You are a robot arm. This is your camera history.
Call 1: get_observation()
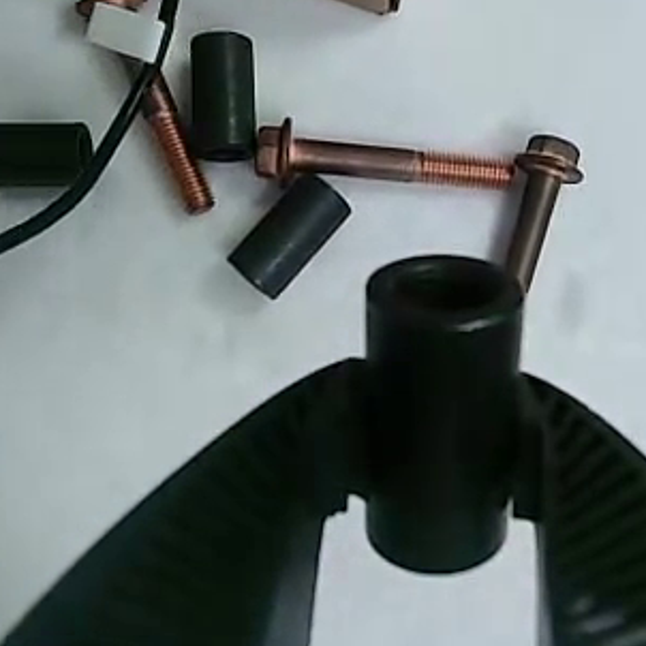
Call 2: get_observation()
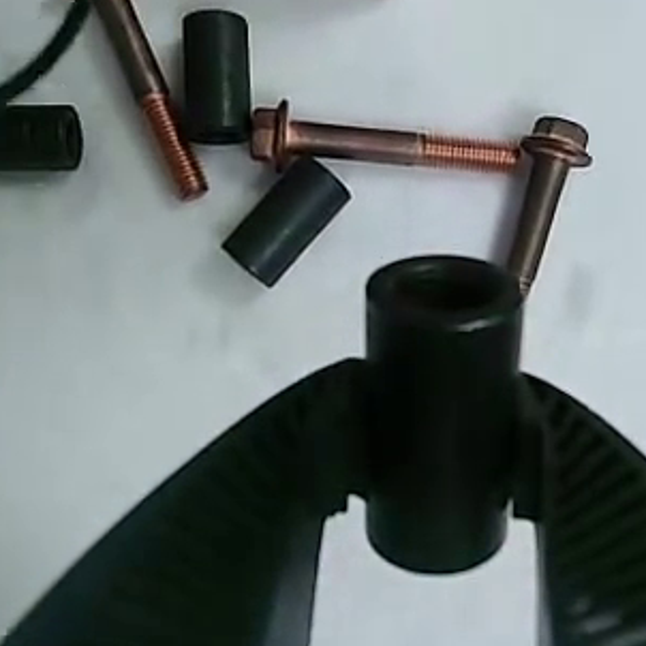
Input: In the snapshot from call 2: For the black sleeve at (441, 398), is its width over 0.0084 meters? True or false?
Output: True.
